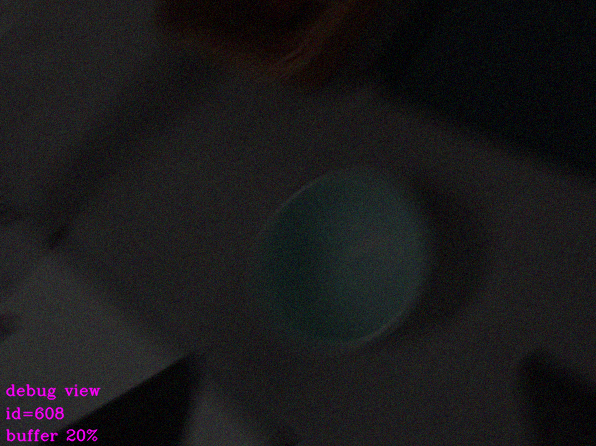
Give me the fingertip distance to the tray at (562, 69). 33.4 cm
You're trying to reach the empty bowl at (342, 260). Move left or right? left
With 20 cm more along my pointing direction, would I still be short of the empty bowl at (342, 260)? yes
